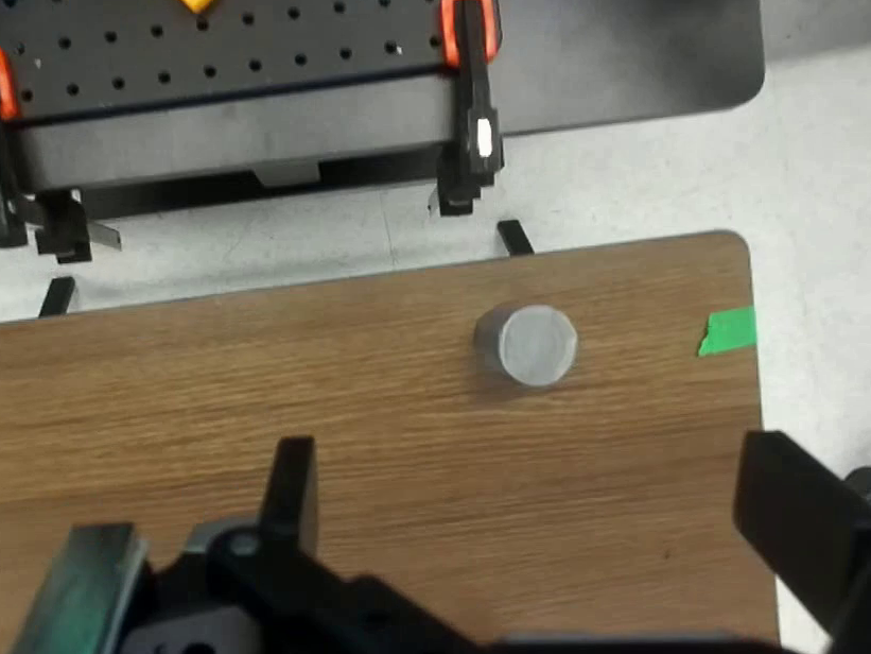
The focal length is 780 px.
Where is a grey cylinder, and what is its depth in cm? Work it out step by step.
Pixel: (525, 338)
Edge pixels: (525, 305), (525, 384)
Size in the image = 384 - 305 = 79 px
Physical size ≈ 4.3 cm
Depth = focal length * physical size / size in the image = 780 * 4.3 / 79 = 42.5 cm
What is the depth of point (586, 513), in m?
0.492
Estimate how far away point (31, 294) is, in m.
1.134
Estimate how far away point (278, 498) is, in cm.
12.9
